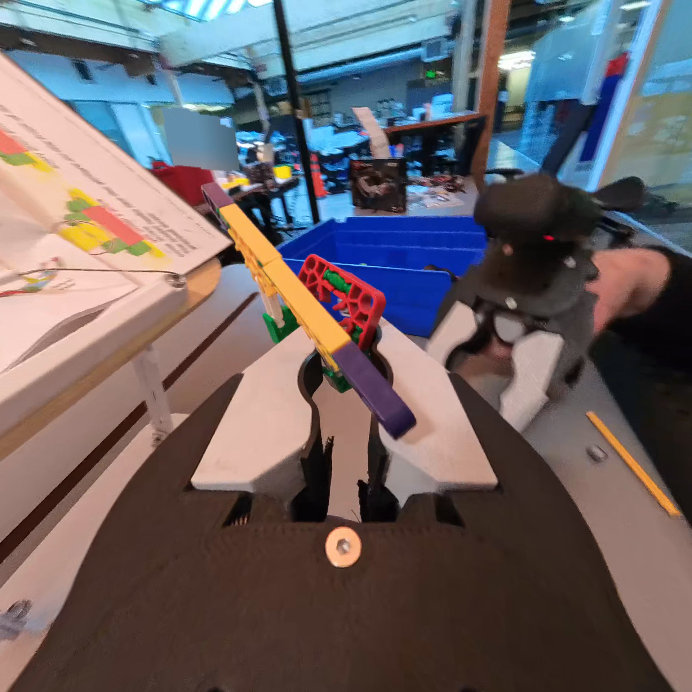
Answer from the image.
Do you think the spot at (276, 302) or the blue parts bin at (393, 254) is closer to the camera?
The spot at (276, 302)

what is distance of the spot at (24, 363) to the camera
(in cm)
12.4 cm

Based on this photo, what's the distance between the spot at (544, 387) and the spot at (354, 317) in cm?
15.8 cm

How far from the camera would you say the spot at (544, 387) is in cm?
19.3 cm

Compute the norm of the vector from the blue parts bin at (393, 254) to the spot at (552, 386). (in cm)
41.2 cm

